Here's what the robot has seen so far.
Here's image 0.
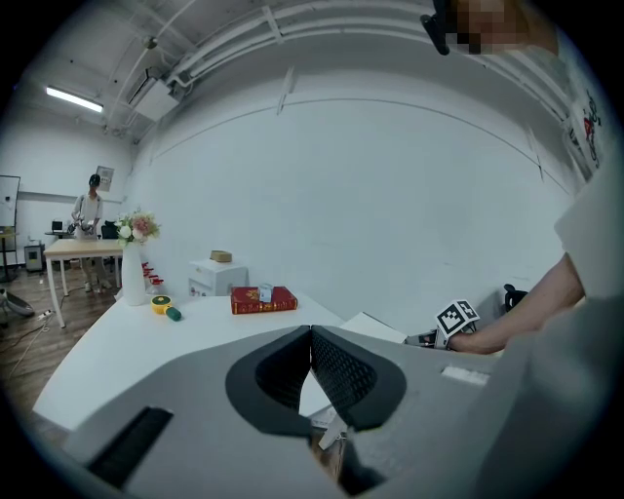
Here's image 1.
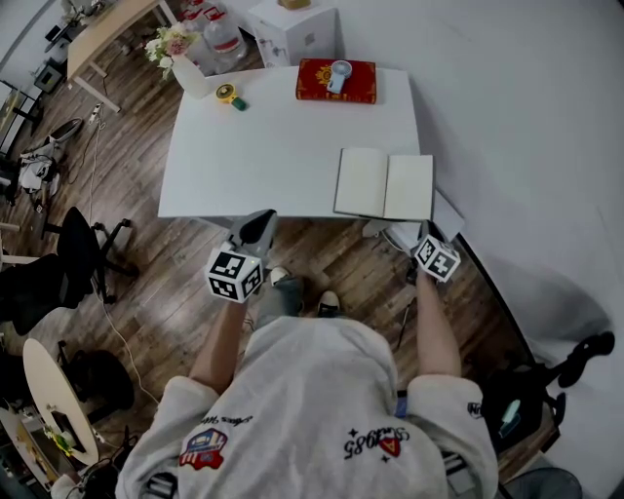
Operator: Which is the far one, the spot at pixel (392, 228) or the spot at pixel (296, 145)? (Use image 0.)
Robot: The spot at pixel (296, 145)
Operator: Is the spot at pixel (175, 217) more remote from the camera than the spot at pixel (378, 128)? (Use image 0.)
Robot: Yes
